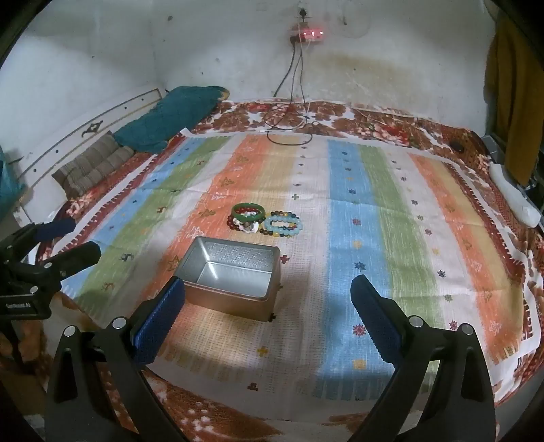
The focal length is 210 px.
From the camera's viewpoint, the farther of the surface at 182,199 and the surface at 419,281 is the surface at 182,199.
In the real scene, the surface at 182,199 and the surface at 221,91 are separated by 0.878 m, point to point.
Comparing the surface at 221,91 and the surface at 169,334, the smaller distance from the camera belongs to the surface at 169,334.
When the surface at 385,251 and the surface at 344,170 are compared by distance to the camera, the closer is the surface at 385,251.
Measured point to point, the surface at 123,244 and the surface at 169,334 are 0.265 m apart.
